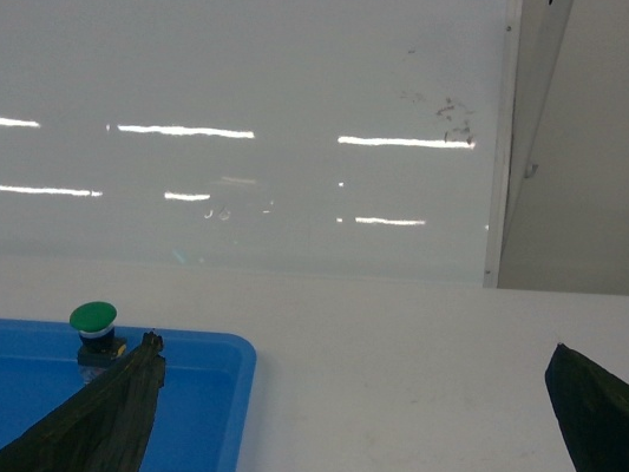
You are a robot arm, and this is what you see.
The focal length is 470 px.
(1) How far away does the spot at [294, 48] sit from the point where this was shot?
Solution: 0.604 metres.
(2) Compute the depth of the spot at [8, 361] in camera coordinates.
Solution: 0.447 metres.
(3) Say the depth of the spot at [362, 359].
Solution: 0.481 metres.
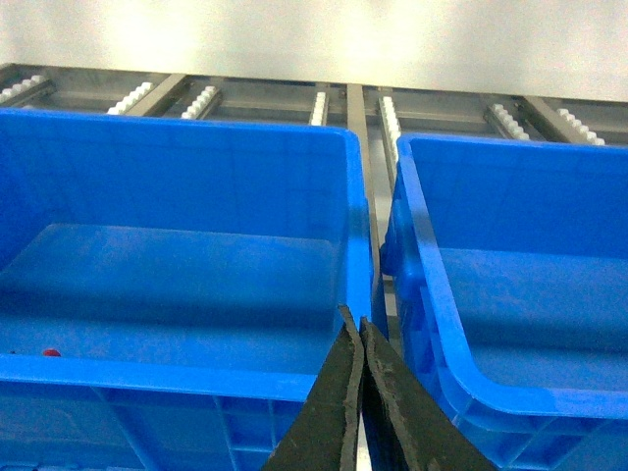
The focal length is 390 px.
(4) How far away does the spot at [315, 305] sit from the point where this was shot?
Solution: 0.449 metres.
(5) Compute the depth of the spot at [488, 117] in camera coordinates.
Solution: 1.018 metres.
(6) Say the depth of the spot at [368, 272].
Solution: 0.264 metres.
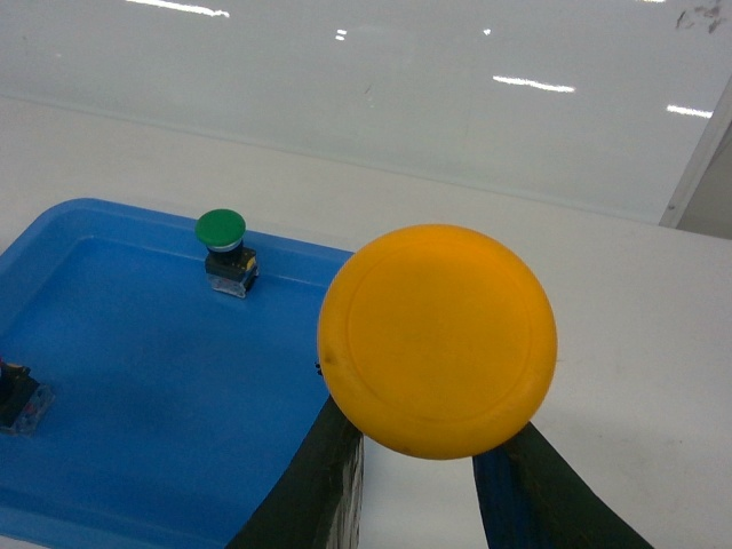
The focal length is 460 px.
(7) How far away does the spot at [611, 21] sit from the point where this was shot?
Solution: 0.440 metres.
(8) Compute the depth of the spot at [295, 101] in camera coordinates.
Solution: 0.524 metres.
(9) Say the depth of the spot at [563, 291].
Solution: 0.440 metres.
